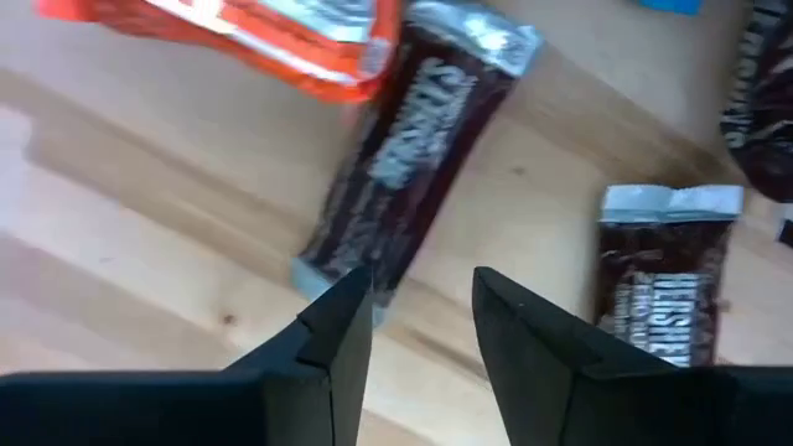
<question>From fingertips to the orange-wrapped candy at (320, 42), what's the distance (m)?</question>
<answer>approximately 0.066 metres</answer>
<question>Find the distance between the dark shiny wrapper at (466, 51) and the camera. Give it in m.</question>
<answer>approximately 0.090 metres</answer>
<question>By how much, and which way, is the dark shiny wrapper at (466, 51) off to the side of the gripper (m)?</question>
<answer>right 0.006 metres</answer>
